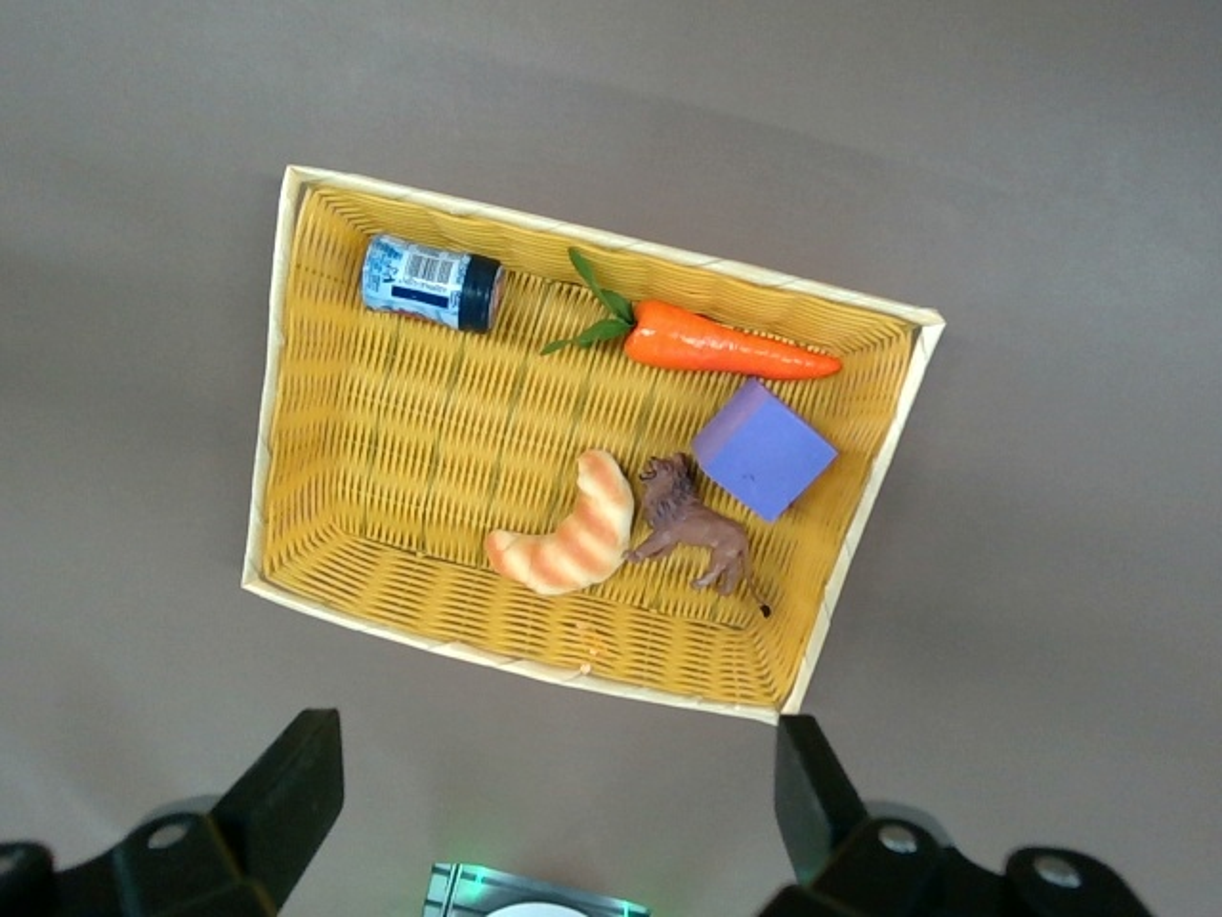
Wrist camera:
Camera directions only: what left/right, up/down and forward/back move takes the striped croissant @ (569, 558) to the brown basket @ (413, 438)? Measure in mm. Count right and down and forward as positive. -112, -83, +17
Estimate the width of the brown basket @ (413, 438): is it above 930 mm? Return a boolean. false
